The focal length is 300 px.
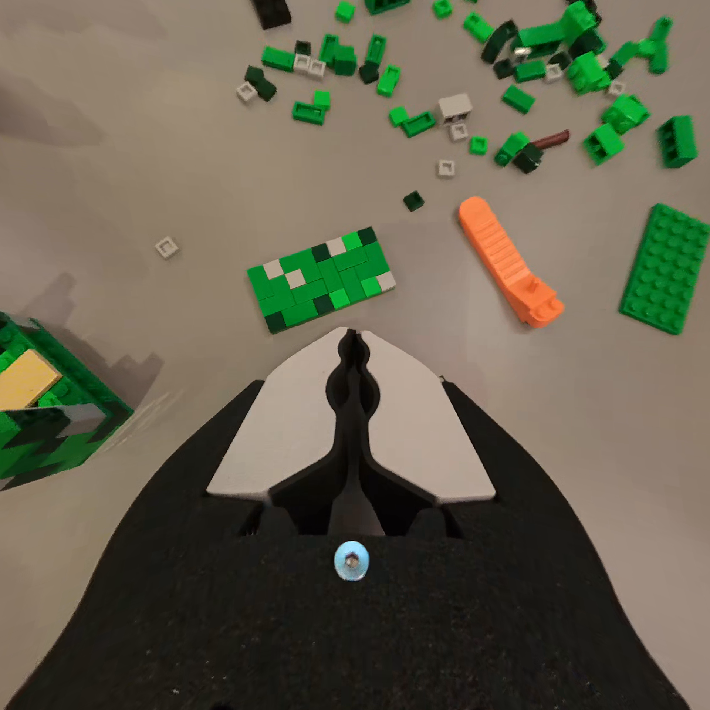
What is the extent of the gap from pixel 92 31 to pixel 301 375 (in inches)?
8.40

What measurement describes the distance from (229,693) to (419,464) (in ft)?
0.156

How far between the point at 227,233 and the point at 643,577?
263mm

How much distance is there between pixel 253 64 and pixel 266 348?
0.149 meters

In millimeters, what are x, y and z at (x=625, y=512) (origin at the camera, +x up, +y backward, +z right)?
(-78, -147, 134)

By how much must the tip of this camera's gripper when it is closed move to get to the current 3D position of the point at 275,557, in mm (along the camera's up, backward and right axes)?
(-43, 94, -14)

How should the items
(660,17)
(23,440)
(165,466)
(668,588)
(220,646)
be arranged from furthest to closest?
1. (660,17)
2. (668,588)
3. (23,440)
4. (165,466)
5. (220,646)

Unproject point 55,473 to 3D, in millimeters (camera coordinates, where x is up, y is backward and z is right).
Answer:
(-48, -121, -122)

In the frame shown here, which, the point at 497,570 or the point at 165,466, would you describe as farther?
the point at 165,466

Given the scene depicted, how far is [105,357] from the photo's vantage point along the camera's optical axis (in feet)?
0.454

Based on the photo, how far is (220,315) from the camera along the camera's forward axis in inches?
5.66

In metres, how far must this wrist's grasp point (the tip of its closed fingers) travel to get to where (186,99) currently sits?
0.149

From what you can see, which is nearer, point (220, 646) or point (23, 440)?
point (220, 646)

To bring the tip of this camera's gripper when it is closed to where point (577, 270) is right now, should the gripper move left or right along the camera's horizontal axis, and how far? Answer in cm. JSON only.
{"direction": "right", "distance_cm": 11.7}

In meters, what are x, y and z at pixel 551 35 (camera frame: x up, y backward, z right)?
(0.171, -0.159, 0.105)

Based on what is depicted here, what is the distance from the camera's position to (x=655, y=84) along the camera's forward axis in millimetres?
170

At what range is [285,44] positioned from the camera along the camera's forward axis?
6.22 inches

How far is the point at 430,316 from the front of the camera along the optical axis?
0.493 feet

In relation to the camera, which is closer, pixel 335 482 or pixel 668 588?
pixel 335 482

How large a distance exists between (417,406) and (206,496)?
0.056 metres

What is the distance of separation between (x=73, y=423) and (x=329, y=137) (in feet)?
0.558

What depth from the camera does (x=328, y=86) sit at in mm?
157

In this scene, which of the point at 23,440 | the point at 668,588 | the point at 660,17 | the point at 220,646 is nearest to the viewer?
the point at 220,646

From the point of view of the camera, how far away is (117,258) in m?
0.143

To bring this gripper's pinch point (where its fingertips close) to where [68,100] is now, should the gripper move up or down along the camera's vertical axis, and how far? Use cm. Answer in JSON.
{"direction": "up", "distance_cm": 11.6}

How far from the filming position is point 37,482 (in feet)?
0.433

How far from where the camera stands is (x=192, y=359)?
0.141 m
